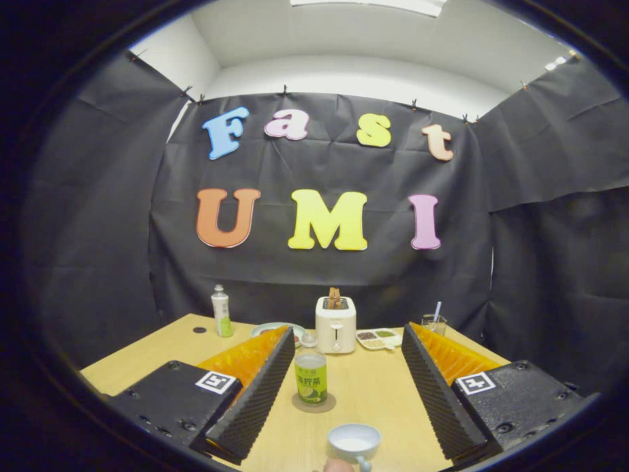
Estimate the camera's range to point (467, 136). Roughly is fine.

approximately 982 mm

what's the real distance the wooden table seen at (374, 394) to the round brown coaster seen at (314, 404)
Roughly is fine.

approximately 138 mm

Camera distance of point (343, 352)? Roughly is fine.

approximately 571 mm

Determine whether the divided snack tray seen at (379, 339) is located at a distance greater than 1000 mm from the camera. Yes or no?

no

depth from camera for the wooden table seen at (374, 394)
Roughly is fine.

approximately 348 mm

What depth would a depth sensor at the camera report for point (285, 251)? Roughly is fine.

approximately 932 mm

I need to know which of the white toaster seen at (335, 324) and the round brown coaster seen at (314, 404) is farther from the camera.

the white toaster

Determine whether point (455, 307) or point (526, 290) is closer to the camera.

point (526, 290)

